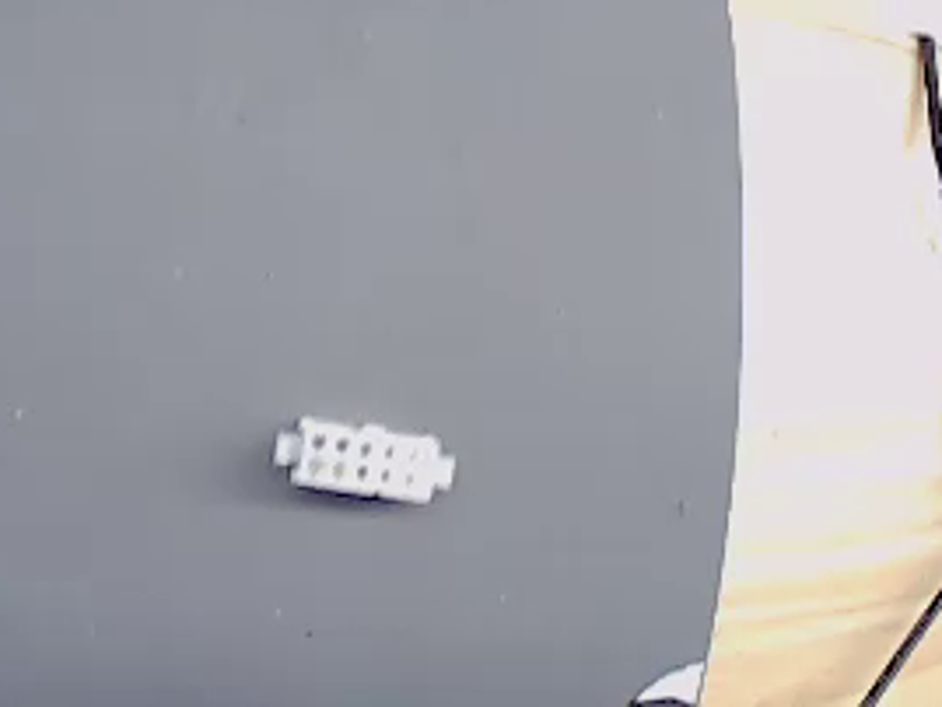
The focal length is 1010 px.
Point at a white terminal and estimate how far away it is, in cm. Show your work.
Pixel: (372, 463)
Edges: (273, 450), (454, 473)
Span in pixels = √((454 - 273)² + (473 - 450)²) = 182 px
Real span ≈ 3.1 cm
Distance from the camera = focal length × real span / span in pixels = 1010 × 3.1 / 182 = 17.2 cm
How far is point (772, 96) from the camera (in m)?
0.201
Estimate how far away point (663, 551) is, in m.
0.181
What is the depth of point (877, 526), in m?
0.183
